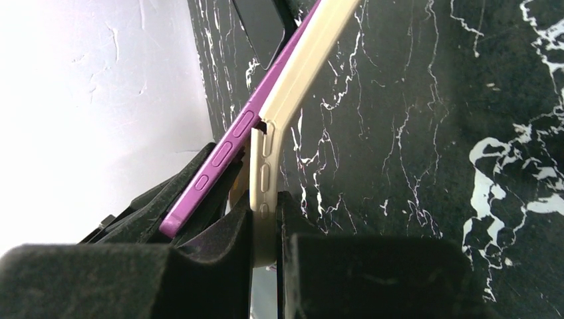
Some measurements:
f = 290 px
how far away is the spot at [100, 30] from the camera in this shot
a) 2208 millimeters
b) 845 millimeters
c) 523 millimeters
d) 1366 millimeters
c)
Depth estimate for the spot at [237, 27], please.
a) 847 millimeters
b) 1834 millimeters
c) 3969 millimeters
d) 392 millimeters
d)
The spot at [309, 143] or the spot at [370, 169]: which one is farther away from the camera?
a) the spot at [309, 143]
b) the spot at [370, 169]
a)
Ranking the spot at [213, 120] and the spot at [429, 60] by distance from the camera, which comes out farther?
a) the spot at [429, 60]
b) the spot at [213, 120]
b)
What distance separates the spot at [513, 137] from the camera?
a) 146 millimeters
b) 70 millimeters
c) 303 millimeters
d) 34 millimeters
a)
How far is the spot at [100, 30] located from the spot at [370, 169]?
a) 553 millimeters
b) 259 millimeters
a)
